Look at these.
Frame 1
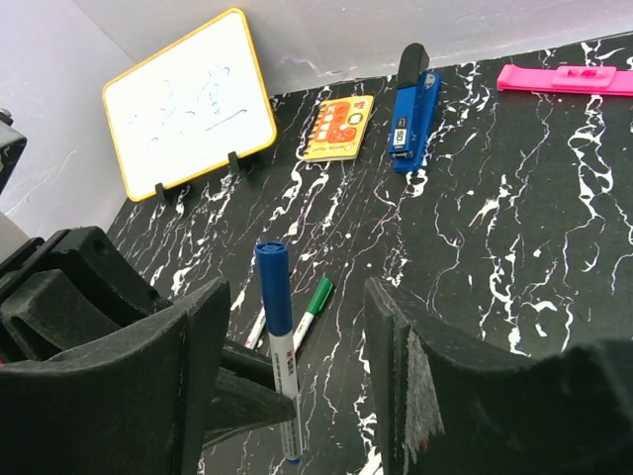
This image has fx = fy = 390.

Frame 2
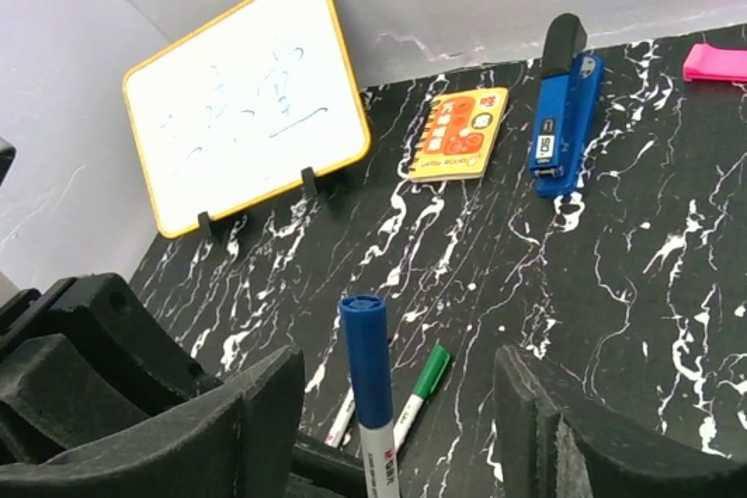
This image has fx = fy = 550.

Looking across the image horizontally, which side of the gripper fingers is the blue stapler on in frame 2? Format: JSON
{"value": "right"}
